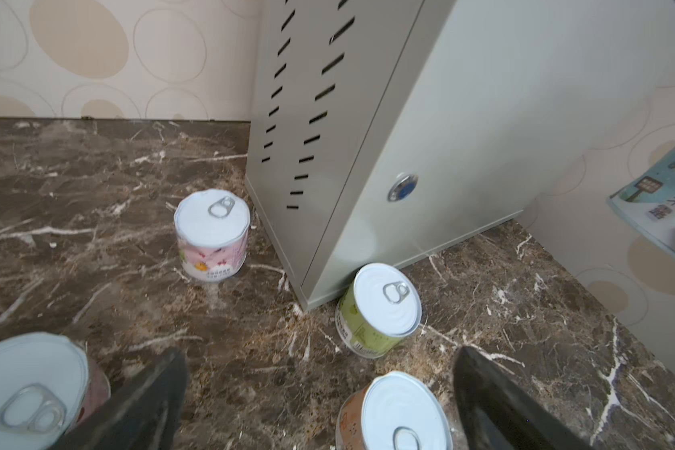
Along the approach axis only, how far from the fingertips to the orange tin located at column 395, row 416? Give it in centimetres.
5.8 centimetres
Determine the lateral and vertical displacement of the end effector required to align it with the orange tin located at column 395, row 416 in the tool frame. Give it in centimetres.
6.1 centimetres right; 14.1 centimetres down
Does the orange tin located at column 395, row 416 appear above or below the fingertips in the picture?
below
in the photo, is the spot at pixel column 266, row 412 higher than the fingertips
no
